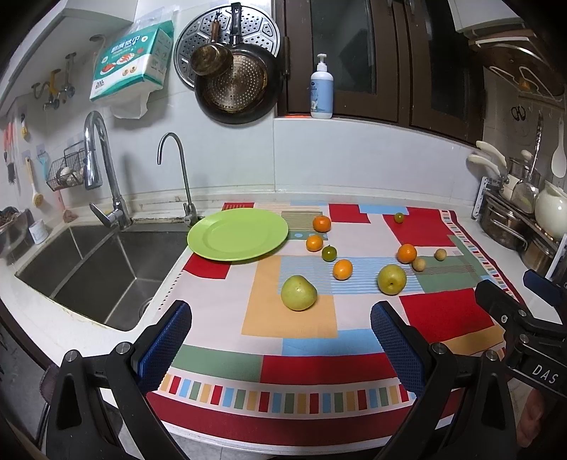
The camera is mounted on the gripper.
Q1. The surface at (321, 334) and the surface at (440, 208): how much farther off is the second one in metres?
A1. 0.299 meters

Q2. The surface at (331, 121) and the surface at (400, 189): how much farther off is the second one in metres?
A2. 0.081 meters

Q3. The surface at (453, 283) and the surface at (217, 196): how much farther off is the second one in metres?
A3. 0.288 meters

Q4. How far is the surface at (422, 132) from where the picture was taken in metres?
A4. 0.487 meters

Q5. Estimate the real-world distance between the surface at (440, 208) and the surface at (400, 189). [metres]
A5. 0.167 meters

